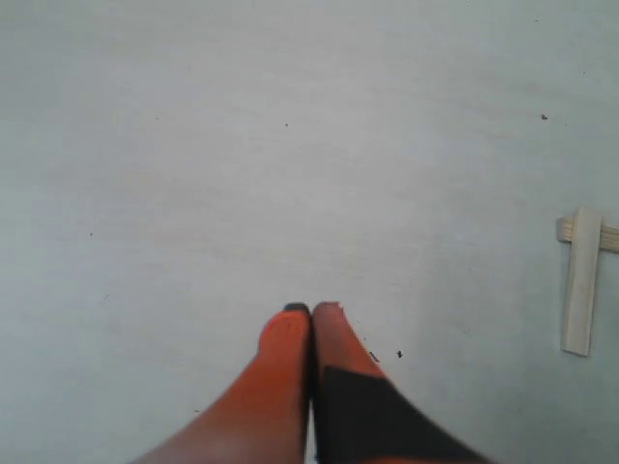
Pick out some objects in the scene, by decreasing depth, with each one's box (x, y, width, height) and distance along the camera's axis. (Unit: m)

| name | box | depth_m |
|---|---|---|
| wooden block | [557, 218, 62, 35] | 0.377 |
| wooden block | [561, 207, 41, 150] | 0.370 |

